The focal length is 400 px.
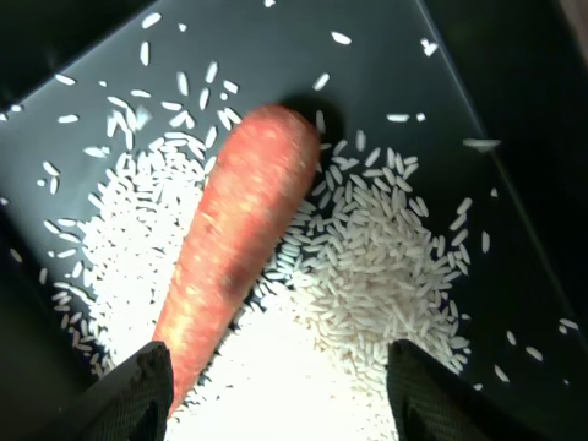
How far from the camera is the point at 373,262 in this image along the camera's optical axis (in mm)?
132

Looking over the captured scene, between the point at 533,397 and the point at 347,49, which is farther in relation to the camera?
the point at 533,397

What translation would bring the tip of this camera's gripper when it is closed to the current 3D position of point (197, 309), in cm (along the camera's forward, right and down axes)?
(2.0, -2.3, -0.8)

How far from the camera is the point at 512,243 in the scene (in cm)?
13.0

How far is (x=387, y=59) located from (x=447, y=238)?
0.194 feet

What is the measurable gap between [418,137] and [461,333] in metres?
0.068

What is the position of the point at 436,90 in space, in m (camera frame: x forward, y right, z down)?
(0.122, 0.043, -0.039)

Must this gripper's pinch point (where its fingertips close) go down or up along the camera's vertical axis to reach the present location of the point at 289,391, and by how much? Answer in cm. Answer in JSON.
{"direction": "down", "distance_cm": 2.9}

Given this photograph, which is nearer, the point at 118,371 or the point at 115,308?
the point at 118,371

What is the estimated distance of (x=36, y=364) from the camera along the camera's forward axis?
5.53 inches

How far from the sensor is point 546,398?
0.463ft

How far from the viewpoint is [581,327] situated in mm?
134

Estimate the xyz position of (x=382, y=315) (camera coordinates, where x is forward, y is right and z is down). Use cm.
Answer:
(13.6, 3.0, 3.2)

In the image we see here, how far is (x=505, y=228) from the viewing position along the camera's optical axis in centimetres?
12.9

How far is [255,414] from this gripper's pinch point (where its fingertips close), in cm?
6.9

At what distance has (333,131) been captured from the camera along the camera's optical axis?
0.414 feet

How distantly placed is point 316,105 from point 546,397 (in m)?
0.128

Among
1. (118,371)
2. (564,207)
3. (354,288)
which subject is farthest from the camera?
(354,288)

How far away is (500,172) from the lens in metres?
0.126

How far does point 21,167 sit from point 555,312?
19.1cm

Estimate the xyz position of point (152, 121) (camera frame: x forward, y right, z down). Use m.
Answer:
(0.130, -0.047, -0.033)

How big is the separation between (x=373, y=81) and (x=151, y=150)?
7.5cm

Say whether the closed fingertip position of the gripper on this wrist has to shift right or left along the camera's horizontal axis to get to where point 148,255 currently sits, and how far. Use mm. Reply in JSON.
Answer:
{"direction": "left", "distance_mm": 46}

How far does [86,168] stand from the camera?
5.32 inches

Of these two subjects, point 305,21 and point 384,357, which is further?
point 384,357

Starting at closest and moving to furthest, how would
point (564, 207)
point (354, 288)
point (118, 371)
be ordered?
point (118, 371)
point (564, 207)
point (354, 288)
